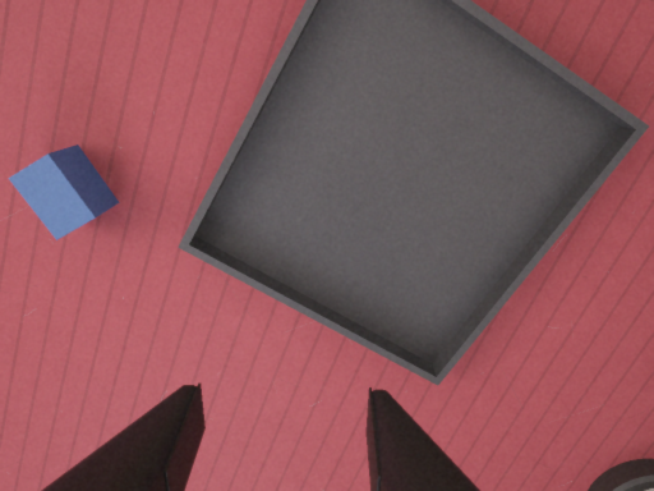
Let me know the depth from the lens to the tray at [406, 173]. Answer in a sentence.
The depth is 318 millimetres.

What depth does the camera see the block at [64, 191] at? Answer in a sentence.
I'd estimate 292 millimetres.

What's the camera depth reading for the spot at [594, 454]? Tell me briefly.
About 401 millimetres.

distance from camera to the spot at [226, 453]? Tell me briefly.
Depth: 406 millimetres.

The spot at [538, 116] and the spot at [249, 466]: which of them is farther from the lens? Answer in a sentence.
The spot at [249, 466] is farther.

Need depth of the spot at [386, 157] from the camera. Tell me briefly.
Looks like 315 millimetres.

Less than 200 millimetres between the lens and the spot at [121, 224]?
No

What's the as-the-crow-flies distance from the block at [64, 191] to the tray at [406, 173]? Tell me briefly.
About 214 millimetres apart.

